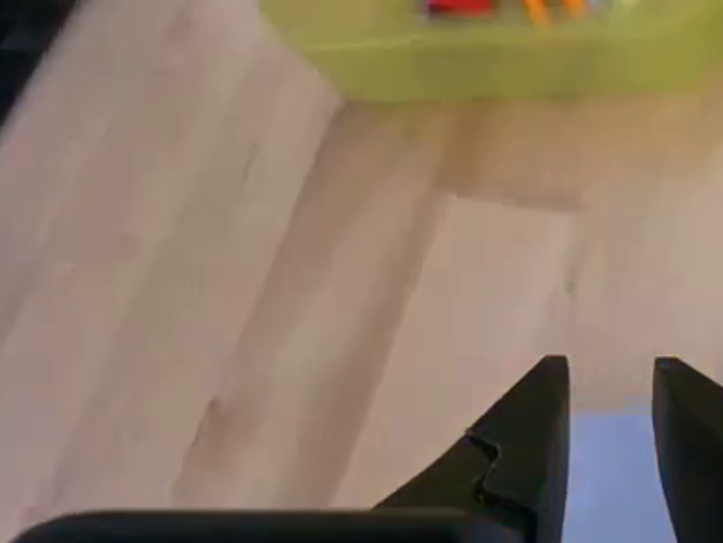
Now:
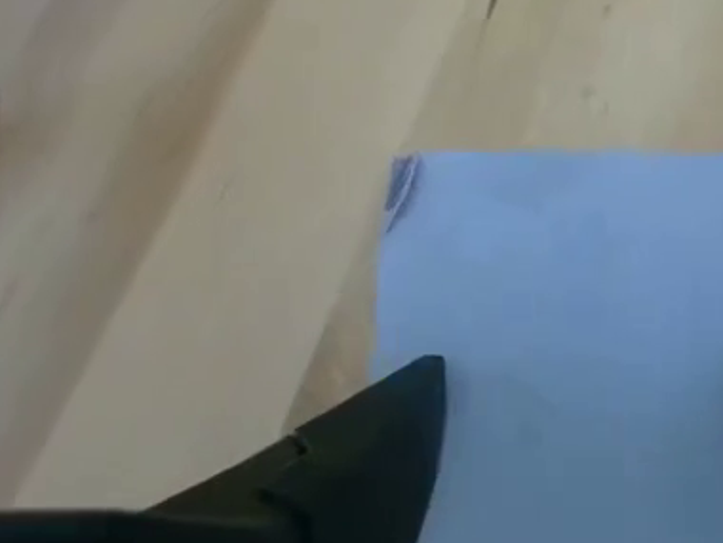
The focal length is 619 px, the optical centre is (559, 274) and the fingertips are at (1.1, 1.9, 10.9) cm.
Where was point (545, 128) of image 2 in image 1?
[623, 390]
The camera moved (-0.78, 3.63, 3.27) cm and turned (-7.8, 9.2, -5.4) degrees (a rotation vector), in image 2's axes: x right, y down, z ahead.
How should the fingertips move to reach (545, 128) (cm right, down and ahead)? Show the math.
Same point in image 1: (623, 390)
Lens distortion: small
Without the rotation = (623, 390) rotated by (7.8, -9.2, 5.4) degrees = (516, 305)
Disparity in y = 305 − 128 = 177 px
Pixels from centre = 305 − 274 = 31 px
Depth = (focal length × move down − pixels from centre × move ahead) / disparity = (619 × 3.63 − 31 × 3.27) / 177 = (2246.97 − 101.37) / 177 = 2145.6 / 177 = 12.1 cm
Right of the camera = (x − centre x) × depth / focal length = (545 − 559) × 12.1 / 619 = -0.3 cm
Down from the camera = (y − centre y) × depth / focal length = (128 − 274) × 12.1 / 619 = -2.9 cm
From the fingertips = (right, down, depth) − fingertips = (-0.3, -2.9, 12.1) − (1.1, 1.9, 10.9) = (-1.4, -4.8, 1.2) cm
Would closing now pinch that exact spot? no
